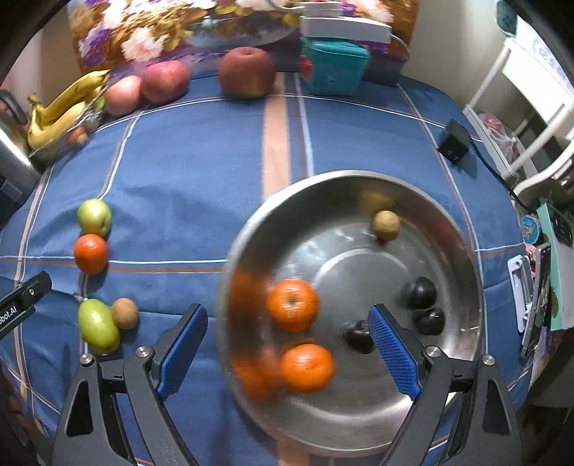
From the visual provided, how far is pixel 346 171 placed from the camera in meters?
0.171

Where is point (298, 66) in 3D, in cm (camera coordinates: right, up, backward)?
(2.0, 29.0, -26.7)

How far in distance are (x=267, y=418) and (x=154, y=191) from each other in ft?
0.720

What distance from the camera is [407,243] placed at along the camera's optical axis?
18.7 centimetres

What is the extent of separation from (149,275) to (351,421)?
8.30 inches

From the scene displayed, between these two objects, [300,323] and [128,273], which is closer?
[300,323]

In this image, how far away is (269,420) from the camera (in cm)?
11.0

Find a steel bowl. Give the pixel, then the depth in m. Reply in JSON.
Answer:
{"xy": [463, 251], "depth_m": 0.160}

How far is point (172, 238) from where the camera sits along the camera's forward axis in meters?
0.176

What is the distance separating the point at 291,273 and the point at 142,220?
0.493 feet

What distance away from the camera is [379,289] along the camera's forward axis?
175mm

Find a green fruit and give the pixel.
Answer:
[94, 217]

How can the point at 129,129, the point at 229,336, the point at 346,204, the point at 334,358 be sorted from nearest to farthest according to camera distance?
the point at 229,336 → the point at 334,358 → the point at 346,204 → the point at 129,129

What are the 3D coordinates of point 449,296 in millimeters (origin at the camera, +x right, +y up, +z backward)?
(161, -50, -169)

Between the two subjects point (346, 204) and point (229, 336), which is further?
point (346, 204)

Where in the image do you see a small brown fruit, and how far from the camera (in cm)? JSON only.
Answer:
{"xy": [125, 313], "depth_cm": 13.7}

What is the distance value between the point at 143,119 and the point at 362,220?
12.37 inches

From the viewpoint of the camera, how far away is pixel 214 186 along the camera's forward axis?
0.190 m

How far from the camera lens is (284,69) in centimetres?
27.2

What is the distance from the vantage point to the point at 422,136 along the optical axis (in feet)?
0.801

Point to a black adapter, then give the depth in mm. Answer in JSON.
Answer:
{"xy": [454, 142], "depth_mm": 208}

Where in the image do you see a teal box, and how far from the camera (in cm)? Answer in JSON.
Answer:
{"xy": [334, 66], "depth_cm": 20.6}
